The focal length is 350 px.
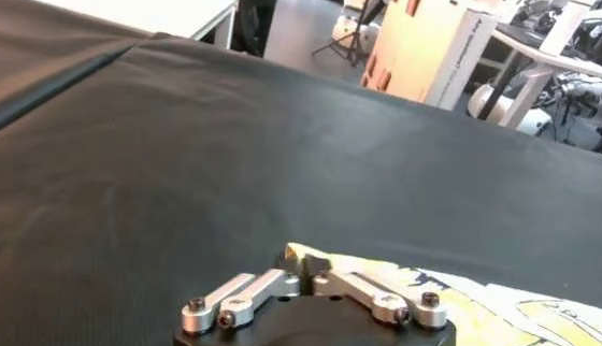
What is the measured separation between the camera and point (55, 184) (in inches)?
9.17

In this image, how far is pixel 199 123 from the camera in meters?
0.341

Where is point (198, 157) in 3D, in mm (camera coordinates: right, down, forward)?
(-88, -13, 298)

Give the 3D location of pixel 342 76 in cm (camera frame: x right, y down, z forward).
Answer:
(33.7, -79.0, 293.6)

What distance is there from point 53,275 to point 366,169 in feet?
0.878

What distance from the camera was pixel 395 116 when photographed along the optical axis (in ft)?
1.554

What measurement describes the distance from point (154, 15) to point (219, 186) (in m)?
0.432

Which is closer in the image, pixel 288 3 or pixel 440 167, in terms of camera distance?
pixel 440 167

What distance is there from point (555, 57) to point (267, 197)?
4.534ft

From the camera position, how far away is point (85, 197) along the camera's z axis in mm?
231

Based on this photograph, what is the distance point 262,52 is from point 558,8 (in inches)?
80.02

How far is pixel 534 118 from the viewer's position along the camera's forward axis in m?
2.594

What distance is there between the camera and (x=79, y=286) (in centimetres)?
18.2

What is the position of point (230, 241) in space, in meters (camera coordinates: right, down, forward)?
(-0.048, 0.046, 0.236)

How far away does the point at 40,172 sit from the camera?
237 mm

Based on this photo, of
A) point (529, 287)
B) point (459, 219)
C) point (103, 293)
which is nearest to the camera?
point (103, 293)

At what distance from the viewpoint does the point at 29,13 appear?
44.7 centimetres

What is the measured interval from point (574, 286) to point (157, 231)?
13.01 inches

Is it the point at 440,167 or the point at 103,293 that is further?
the point at 440,167

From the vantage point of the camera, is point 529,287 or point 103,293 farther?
point 529,287

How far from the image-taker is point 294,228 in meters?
0.262

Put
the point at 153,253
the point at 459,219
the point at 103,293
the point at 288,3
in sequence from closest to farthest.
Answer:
the point at 103,293 < the point at 153,253 < the point at 459,219 < the point at 288,3

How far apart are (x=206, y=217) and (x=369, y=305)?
0.431ft
